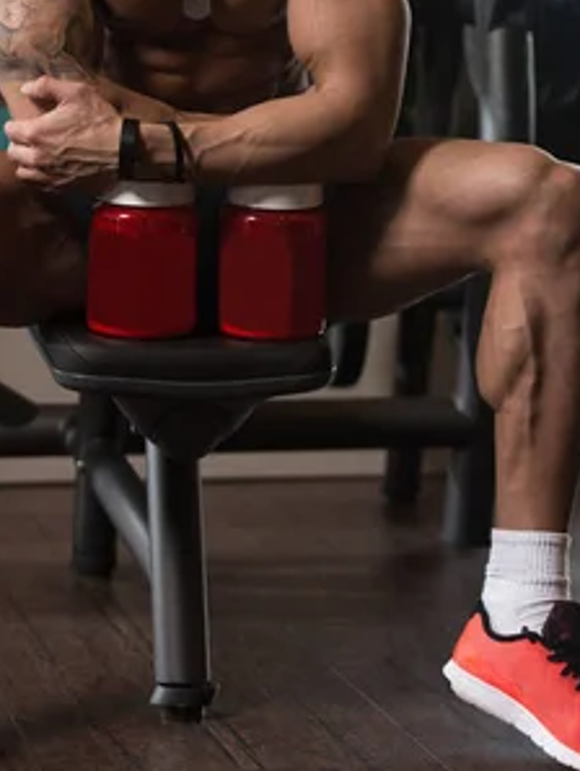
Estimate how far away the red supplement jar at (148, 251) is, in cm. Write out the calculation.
Edge pixels: (141, 181), (142, 340)
Real size: about 16.8 cm
Size in the image = sqrt((142 - 141)^2 + (340 - 181)^2) = 159 px
Focal length: about 2320 px
Depth = focal length * real size / size in the image = 2320 * 16.8 / 159 = 245.1 cm
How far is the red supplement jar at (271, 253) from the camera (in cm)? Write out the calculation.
Edge pixels: (271, 186), (271, 341)
Real size: about 16.5 cm
Size in the image = 341 - 186 = 155 px
Depth = focal length * real size / size in the image = 2320 * 16.5 / 155 = 247.0 cm
